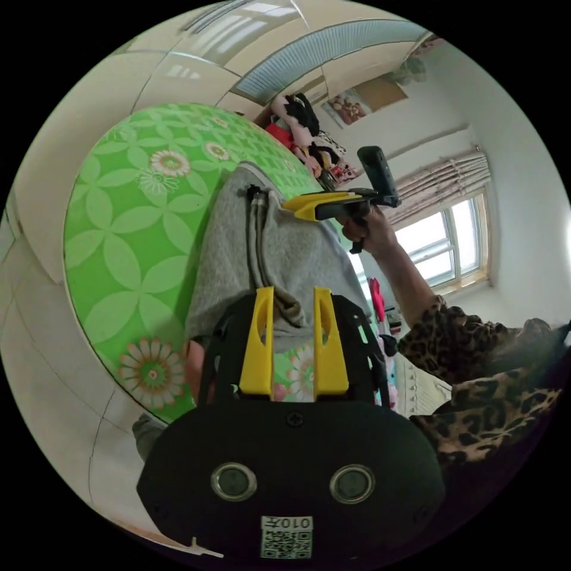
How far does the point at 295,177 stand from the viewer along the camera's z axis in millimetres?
671

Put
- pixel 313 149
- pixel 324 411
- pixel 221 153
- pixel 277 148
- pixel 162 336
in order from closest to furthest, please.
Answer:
pixel 324 411
pixel 162 336
pixel 221 153
pixel 277 148
pixel 313 149

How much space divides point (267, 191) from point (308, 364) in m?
0.365

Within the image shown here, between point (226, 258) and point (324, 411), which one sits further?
point (226, 258)

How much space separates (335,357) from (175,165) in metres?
0.378

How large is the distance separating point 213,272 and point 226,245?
56mm

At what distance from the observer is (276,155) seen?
609 millimetres

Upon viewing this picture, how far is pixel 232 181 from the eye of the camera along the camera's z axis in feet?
0.890

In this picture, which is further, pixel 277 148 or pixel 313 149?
pixel 313 149

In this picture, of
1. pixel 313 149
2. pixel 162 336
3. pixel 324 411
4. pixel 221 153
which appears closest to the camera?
pixel 324 411

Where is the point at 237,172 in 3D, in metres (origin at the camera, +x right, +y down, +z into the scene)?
(-0.104, -0.240, 0.277)

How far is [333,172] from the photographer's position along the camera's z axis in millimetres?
2021

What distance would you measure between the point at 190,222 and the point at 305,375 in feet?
1.098

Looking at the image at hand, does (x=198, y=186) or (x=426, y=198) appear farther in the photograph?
(x=426, y=198)

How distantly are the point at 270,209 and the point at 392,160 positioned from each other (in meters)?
2.659

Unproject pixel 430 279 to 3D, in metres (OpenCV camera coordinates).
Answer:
(3.269, -0.276, 2.997)

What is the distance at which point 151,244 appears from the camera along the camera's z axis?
162mm

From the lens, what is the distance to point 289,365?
0.928 ft

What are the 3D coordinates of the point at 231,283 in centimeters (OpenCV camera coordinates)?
(-7.0, -1.0, 19.6)

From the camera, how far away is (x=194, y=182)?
0.237 meters

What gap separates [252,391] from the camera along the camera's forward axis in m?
0.061

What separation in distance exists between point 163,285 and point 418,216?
118.49 inches

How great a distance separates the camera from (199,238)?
0.221 m
